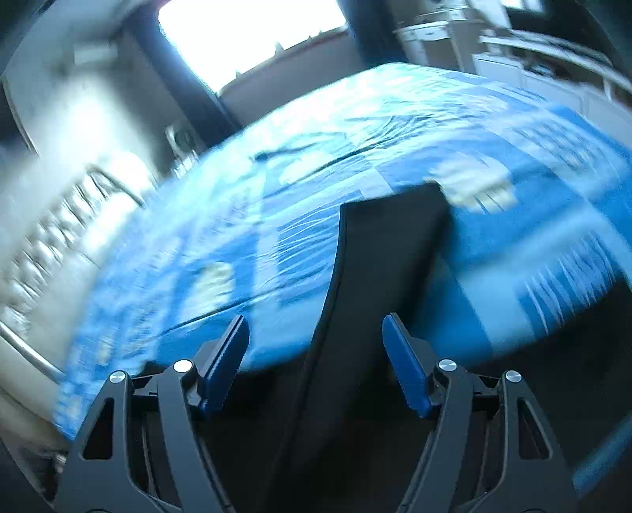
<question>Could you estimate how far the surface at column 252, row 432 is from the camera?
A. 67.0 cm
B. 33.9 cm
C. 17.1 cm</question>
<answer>C</answer>
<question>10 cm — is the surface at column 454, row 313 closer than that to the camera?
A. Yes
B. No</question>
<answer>B</answer>
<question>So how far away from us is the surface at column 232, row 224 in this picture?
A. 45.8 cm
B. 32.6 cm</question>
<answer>A</answer>
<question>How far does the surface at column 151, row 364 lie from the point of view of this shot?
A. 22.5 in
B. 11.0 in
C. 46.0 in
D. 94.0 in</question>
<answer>B</answer>
